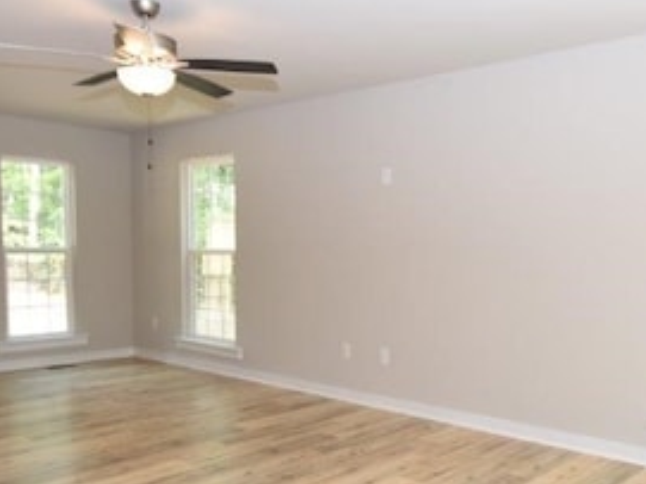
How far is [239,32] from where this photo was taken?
13.0 feet

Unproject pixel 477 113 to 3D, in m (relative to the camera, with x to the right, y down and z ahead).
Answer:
(1.10, -0.88, 4.49)

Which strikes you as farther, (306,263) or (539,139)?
(306,263)

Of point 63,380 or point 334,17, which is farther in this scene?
point 63,380

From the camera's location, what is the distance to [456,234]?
461 cm

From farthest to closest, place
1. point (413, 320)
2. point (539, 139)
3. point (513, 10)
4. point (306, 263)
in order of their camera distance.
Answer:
point (306, 263) → point (413, 320) → point (539, 139) → point (513, 10)

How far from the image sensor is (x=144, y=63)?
340 cm

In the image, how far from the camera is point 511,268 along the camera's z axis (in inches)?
168

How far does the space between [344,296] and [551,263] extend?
1.90 metres

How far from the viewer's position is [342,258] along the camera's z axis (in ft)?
17.8

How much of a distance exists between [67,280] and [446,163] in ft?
14.7

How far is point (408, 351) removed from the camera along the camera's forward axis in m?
4.90

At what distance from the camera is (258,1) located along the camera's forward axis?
137 inches

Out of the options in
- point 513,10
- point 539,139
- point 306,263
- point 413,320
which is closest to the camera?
point 513,10

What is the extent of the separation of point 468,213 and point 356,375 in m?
1.67

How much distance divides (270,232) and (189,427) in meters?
2.04

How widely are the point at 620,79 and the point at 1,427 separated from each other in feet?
15.2

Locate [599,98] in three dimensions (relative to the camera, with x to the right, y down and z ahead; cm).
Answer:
(169, -86, 382)

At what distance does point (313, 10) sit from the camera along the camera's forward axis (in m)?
3.57

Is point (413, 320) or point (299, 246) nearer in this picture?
point (413, 320)

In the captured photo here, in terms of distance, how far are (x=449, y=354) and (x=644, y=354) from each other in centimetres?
143

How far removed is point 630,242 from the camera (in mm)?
3651

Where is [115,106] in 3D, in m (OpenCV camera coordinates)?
(-1.79, -1.19, 6.25)
